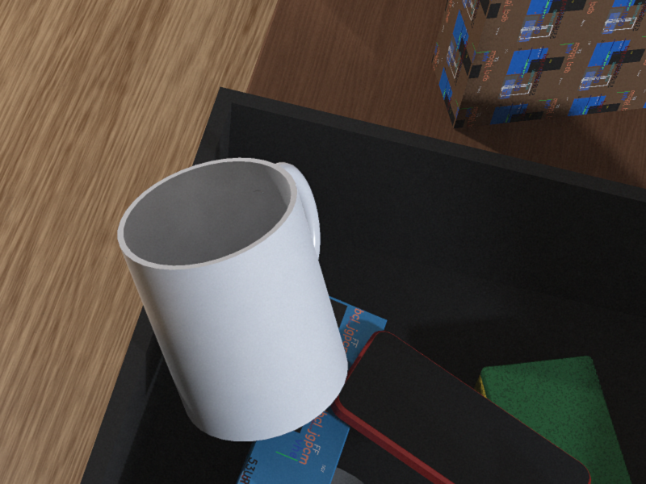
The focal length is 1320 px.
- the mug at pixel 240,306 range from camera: 61.4 centimetres
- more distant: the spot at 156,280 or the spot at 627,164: the spot at 627,164
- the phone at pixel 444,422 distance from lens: 70.4 centimetres
